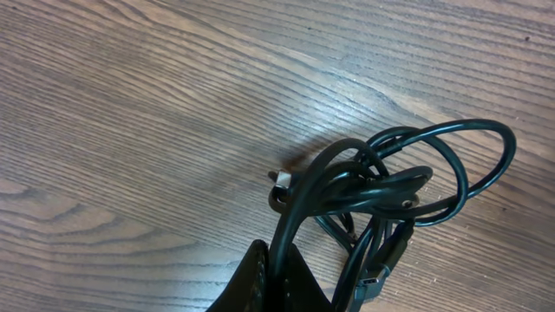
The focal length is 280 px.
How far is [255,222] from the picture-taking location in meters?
0.22

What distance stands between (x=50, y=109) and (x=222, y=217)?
6.02 inches

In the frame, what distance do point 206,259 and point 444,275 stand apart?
0.638 ft

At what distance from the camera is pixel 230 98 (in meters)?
0.21

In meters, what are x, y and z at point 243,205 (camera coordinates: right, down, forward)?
(-0.027, 0.039, 0.220)

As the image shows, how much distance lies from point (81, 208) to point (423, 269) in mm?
277

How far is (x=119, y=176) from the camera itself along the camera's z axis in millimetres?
215

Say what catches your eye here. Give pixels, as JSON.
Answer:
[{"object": "USB-type plug", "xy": [374, 284]}]

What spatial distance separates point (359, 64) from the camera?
21.5 centimetres

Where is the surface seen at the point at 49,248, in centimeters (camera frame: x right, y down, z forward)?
(-17.9, 7.2, 21.8)

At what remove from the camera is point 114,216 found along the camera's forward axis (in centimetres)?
21.8

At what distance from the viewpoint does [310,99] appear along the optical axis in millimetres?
216

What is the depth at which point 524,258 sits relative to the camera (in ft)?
0.76

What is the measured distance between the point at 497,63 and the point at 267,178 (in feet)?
0.66

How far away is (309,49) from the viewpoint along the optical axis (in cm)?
21.3
